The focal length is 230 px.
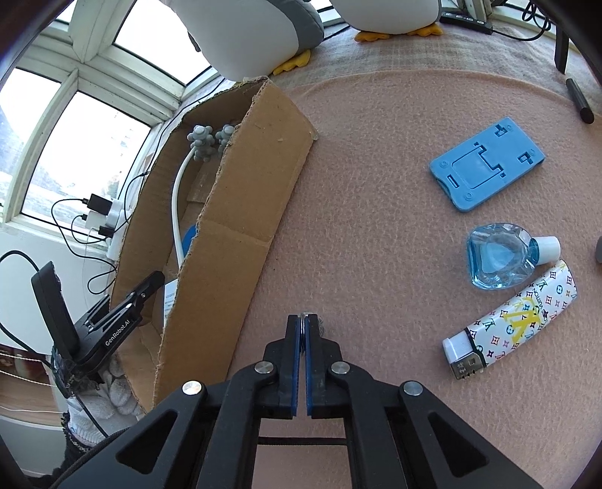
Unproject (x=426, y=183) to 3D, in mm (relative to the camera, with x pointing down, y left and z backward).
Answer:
(-46, -72, -116)

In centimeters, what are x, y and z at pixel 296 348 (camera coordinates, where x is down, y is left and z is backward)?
(3.6, 0.2, -9.3)

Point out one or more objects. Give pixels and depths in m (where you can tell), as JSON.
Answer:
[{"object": "key", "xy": [304, 314]}, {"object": "cardboard box", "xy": [241, 211], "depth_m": 0.130}]

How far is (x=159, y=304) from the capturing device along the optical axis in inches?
9.50

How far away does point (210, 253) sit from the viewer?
12.0 cm

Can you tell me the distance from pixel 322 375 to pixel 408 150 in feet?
0.45

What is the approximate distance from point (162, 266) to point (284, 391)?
0.811 ft

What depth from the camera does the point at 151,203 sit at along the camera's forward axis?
221mm

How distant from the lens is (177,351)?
4.60 inches

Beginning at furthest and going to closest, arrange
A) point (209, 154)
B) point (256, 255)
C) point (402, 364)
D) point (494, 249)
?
1. point (209, 154)
2. point (256, 255)
3. point (402, 364)
4. point (494, 249)

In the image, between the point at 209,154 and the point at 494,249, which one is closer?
the point at 494,249

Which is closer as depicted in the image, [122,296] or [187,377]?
[187,377]

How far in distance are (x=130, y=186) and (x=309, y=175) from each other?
573 millimetres

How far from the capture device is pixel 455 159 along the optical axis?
10.4 cm

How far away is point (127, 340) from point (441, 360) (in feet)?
0.95

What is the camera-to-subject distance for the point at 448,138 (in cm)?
11.1

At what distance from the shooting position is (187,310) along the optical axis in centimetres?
11.7

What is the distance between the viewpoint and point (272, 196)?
0.15 meters
